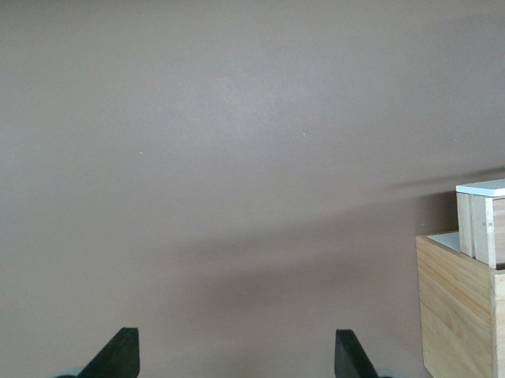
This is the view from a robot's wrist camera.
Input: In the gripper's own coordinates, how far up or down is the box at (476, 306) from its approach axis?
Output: 0.085 meters down
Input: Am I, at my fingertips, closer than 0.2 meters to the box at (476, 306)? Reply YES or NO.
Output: NO
